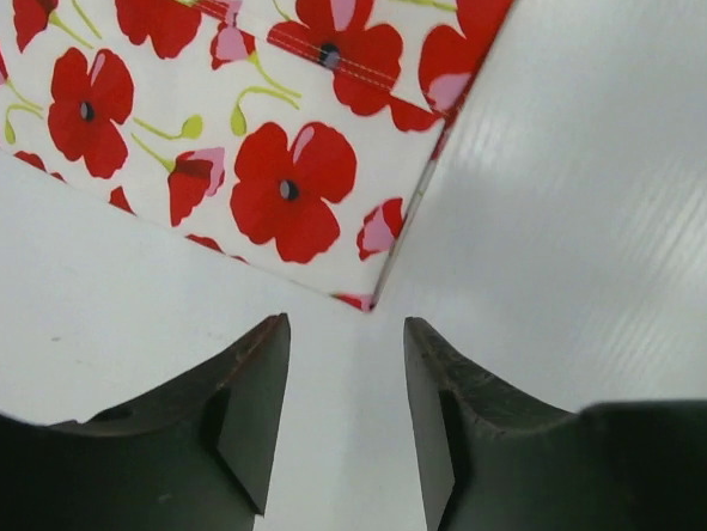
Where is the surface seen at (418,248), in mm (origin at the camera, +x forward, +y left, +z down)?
(201, -28, -7)

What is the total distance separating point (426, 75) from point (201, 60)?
106 millimetres

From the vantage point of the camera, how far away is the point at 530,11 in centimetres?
16.4

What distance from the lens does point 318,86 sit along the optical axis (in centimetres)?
19.9

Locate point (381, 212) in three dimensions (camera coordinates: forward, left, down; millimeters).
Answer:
(203, -12, -23)

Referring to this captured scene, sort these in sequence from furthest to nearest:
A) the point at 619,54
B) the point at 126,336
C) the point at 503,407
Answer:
1. the point at 126,336
2. the point at 619,54
3. the point at 503,407

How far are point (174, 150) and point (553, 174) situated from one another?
6.97 inches

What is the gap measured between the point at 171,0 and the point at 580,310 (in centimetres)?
22.4

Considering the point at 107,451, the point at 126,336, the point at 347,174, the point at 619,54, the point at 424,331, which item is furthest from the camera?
the point at 126,336

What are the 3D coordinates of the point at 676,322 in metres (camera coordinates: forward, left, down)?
(0.171, -0.121, 0.021)

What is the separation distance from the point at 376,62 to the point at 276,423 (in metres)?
0.141

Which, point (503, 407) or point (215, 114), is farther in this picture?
point (215, 114)

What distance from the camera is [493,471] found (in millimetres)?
52

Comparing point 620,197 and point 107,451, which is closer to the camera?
point 107,451

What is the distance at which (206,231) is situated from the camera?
241 mm

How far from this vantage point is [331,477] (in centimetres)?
25.1

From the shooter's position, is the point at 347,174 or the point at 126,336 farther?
the point at 126,336

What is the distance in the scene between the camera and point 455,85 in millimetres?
179

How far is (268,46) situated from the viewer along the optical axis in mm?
203

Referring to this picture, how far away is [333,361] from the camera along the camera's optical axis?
0.232 m

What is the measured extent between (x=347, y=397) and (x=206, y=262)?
0.330ft

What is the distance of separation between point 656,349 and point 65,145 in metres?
0.306

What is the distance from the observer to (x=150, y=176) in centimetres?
24.5
